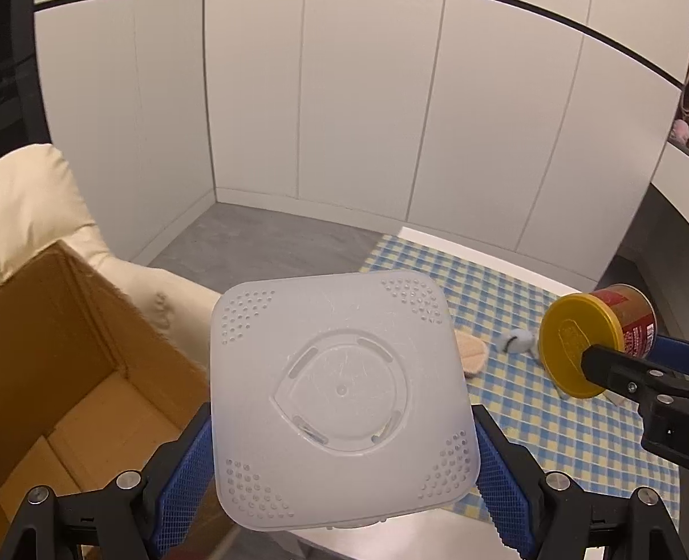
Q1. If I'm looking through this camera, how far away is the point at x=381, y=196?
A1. approx. 135.8 cm

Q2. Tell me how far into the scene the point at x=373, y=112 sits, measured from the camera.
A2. approx. 115.2 cm

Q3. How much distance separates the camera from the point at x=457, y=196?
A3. approx. 126.2 cm

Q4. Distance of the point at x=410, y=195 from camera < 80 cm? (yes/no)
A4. no

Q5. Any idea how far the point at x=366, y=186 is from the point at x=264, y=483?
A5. approx. 134.2 cm

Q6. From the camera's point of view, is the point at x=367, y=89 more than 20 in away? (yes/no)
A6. yes

